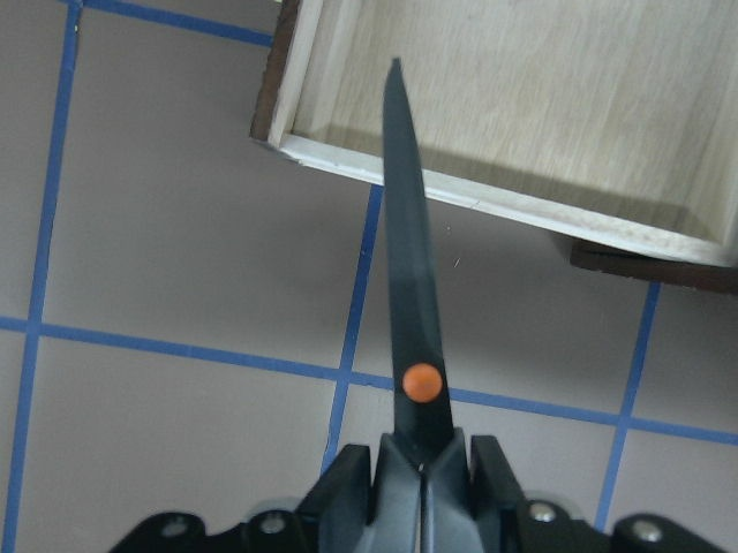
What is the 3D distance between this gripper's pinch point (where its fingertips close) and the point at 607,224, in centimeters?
16.7

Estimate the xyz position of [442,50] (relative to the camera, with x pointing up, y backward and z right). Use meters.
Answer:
(0.137, -0.323, 0.041)

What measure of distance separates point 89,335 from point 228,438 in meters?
0.133

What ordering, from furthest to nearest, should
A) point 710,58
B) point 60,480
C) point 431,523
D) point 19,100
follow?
1. point 60,480
2. point 19,100
3. point 710,58
4. point 431,523

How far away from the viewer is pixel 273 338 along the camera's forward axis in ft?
1.375

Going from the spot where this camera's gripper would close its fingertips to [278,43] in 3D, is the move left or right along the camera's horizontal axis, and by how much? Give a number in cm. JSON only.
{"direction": "left", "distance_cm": 6.1}

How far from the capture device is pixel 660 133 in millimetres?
300

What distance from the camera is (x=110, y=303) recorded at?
0.407m

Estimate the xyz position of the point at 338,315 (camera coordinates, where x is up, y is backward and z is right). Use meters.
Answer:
(-0.031, -0.421, -0.028)

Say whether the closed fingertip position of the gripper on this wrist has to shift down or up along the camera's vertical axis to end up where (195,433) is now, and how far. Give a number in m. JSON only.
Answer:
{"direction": "down", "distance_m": 0.067}

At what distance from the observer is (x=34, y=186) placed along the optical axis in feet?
1.295

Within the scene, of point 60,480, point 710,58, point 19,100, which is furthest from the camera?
point 60,480

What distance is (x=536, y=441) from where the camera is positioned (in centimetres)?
44.4

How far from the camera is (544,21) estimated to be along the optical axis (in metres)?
0.309

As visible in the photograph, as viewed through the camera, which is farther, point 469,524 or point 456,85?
point 456,85

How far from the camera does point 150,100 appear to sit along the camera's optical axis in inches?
15.51

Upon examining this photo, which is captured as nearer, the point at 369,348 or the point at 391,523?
the point at 391,523

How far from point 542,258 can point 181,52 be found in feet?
1.040

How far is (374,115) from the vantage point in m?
0.333

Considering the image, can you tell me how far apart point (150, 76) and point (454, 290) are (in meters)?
0.281

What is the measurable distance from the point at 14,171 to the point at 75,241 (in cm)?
6.7

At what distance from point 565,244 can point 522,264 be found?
0.125 ft

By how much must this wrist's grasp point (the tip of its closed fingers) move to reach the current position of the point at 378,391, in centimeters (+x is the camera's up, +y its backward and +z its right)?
(-3.5, -26.9, -0.8)

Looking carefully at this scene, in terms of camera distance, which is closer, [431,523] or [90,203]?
[431,523]

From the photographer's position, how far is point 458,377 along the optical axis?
0.434m

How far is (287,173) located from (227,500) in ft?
0.874

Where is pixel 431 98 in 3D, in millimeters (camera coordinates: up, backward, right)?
(108, -325, 35)
